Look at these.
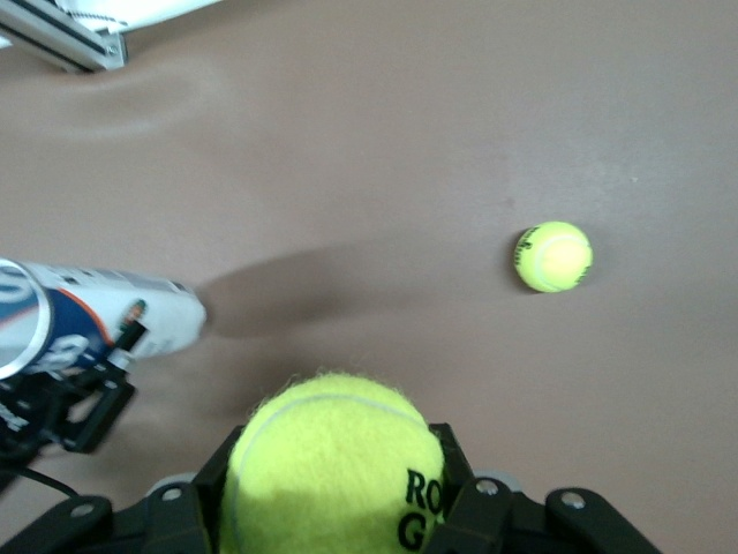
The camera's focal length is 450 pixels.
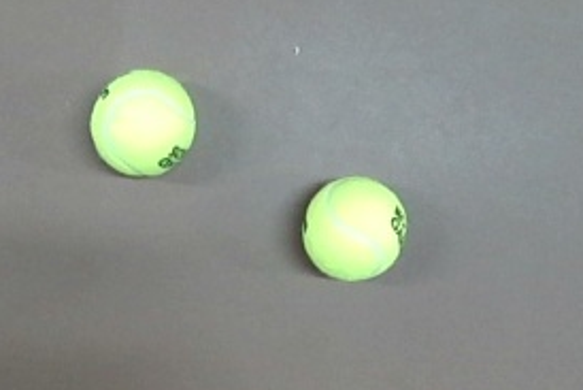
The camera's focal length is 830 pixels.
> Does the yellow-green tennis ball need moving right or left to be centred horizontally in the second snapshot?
Right
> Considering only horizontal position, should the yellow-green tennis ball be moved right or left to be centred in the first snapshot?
Left
